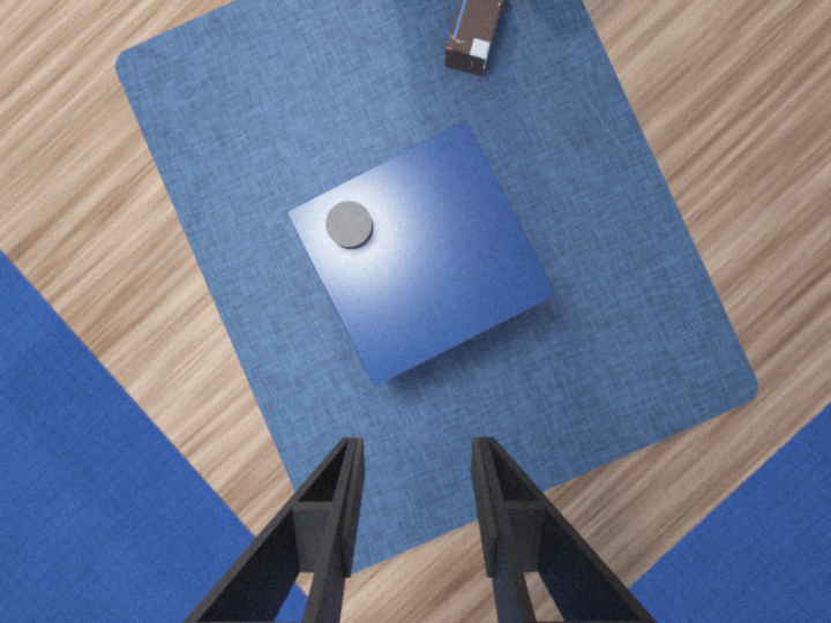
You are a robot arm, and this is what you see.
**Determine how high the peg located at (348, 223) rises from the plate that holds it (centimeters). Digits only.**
0.8

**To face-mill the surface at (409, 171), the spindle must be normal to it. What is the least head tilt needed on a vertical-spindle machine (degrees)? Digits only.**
0

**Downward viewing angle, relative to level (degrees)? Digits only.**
88

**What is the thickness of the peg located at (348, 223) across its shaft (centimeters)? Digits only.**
2.2

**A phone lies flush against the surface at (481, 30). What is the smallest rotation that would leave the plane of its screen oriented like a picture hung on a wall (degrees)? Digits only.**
90

